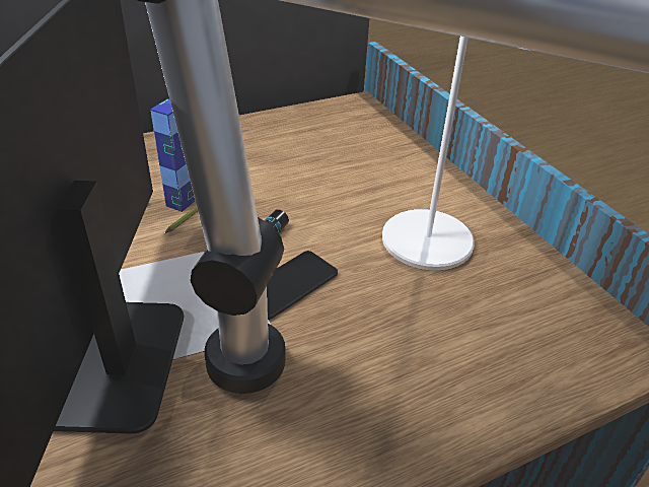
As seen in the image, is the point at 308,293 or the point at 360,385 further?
the point at 308,293

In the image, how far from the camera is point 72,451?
729mm

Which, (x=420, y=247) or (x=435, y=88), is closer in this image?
(x=420, y=247)

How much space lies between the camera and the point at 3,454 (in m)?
0.547

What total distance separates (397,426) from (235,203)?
355mm

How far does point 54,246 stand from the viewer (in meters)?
0.636

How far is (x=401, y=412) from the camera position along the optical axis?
0.788 m

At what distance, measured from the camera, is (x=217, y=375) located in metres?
0.789

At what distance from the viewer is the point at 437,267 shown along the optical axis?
39.29 inches

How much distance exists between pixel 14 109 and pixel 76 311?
254mm

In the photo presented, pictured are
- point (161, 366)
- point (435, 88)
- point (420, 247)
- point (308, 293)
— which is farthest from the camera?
point (435, 88)

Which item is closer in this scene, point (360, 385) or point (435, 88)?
point (360, 385)

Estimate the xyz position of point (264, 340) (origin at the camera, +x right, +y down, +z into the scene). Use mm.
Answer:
(-78, 126, 791)

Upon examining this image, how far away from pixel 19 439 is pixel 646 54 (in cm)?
62.9

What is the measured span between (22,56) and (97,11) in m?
0.208

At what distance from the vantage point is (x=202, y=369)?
0.831 m

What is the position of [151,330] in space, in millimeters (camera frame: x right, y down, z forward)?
(-247, 124, 869)

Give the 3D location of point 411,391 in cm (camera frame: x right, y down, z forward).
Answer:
(11.6, 19.8, 81.5)

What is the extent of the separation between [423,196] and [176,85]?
69.5 cm

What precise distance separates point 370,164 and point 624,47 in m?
0.824

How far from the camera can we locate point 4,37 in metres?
1.140

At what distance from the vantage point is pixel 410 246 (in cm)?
103.2

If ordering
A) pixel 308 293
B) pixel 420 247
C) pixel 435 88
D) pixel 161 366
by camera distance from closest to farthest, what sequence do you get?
pixel 161 366
pixel 308 293
pixel 420 247
pixel 435 88
